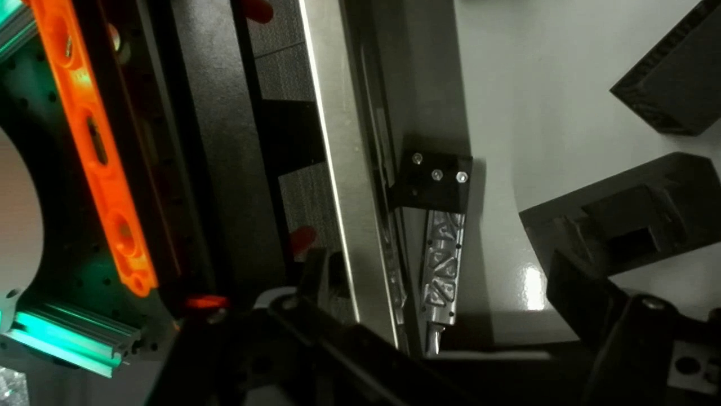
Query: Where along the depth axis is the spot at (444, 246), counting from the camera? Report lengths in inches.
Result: 8.8
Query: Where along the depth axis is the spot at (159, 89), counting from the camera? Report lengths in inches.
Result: 9.7
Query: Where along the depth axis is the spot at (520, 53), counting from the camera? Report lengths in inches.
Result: 8.0
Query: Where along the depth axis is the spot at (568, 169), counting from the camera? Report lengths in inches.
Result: 8.2
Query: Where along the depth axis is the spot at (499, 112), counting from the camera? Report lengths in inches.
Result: 8.3
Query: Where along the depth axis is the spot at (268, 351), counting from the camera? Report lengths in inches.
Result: 4.4
